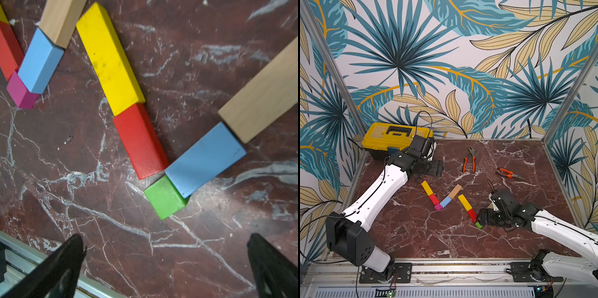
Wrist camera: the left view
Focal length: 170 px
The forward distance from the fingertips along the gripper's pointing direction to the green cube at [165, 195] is 52 mm.
